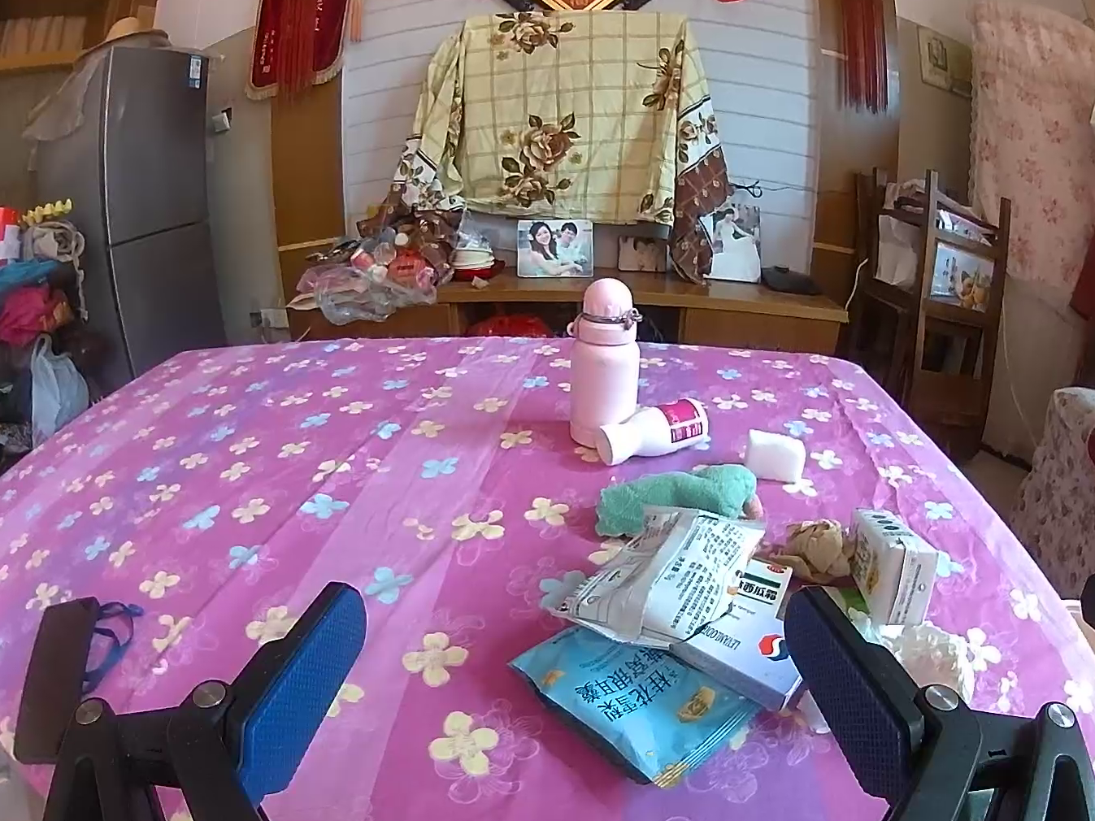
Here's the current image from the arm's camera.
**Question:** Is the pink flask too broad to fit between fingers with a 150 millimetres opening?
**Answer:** no

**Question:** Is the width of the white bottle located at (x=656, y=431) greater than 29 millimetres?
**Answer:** yes

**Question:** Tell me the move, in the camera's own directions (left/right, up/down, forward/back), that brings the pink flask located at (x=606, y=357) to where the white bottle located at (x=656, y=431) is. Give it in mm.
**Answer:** 49 right; 70 down; 12 forward

